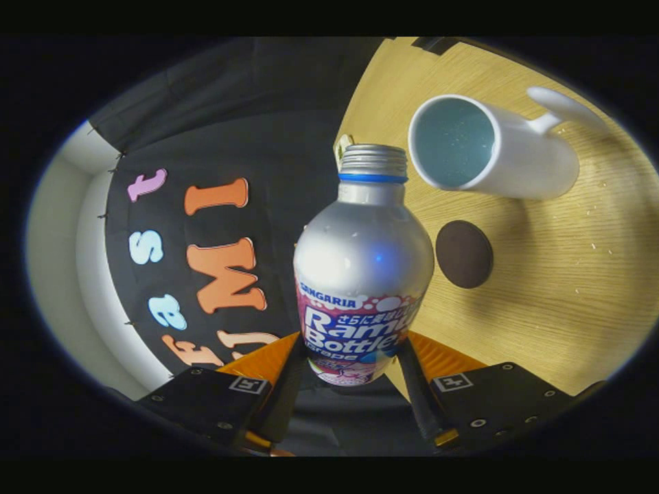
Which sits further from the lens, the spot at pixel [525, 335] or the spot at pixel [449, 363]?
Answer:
the spot at pixel [525, 335]
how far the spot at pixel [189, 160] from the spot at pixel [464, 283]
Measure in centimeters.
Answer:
roughly 82 cm
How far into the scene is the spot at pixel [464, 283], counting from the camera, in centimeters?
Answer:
roughly 19 cm
